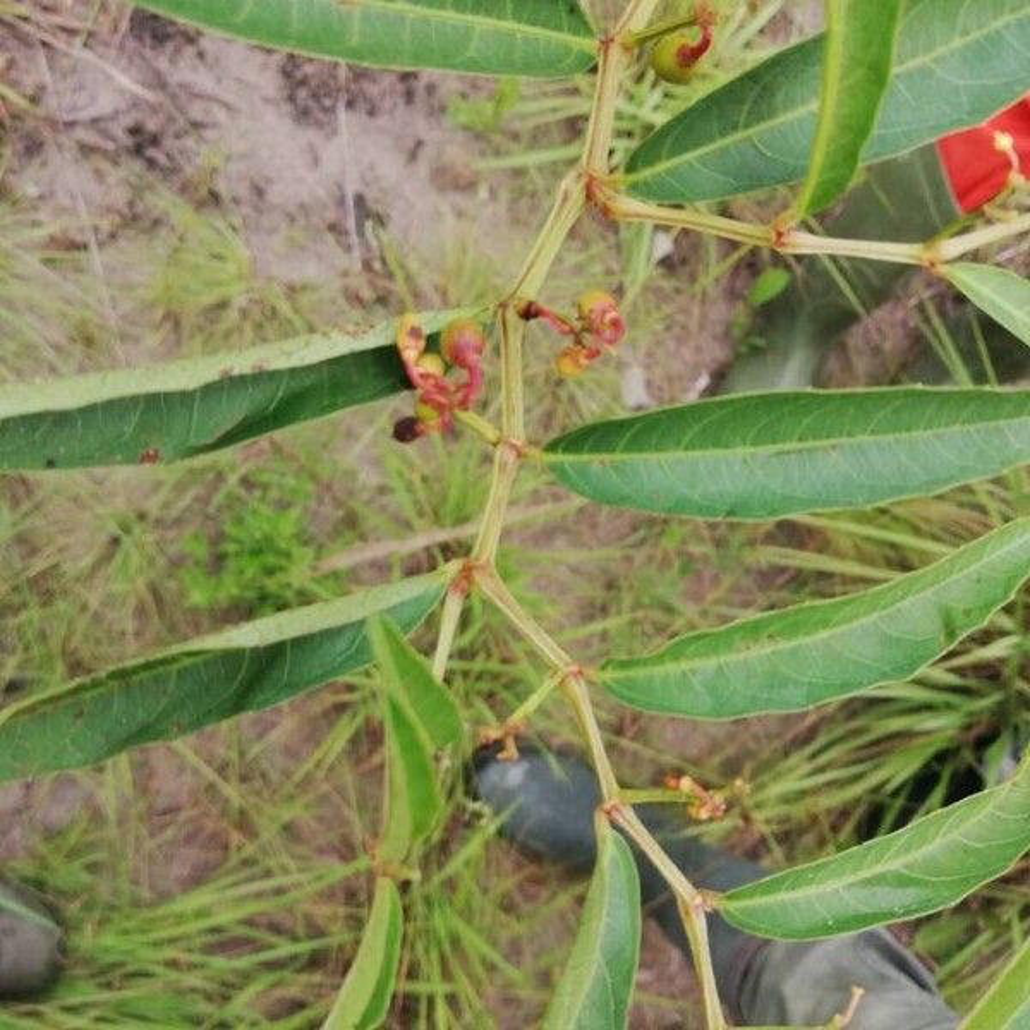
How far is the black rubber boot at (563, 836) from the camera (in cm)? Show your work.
Endpoints: (475, 750), (755, 951)
Physical size ≈ 16.8 cm
Apparent size = sqrt((755 - 475)^2 + (951 - 750)^2) = 345 px
Focal length ≈ 1310 px
Depth = focal length * physical size / apparent size = 1310 * 16.8 / 345 = 63.8 cm
